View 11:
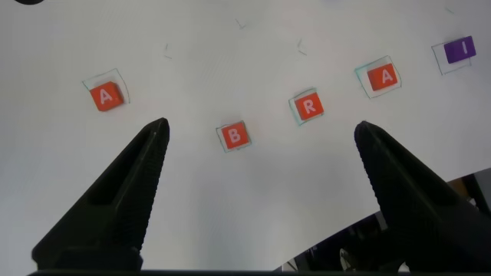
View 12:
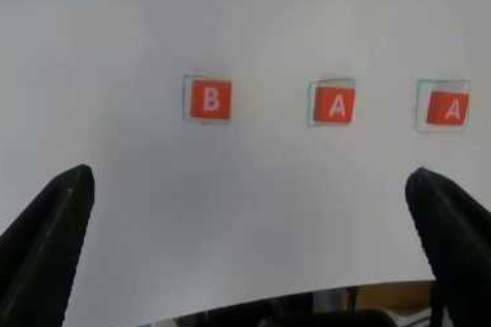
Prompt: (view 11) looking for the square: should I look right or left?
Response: Right

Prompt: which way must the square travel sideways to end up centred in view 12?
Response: Left

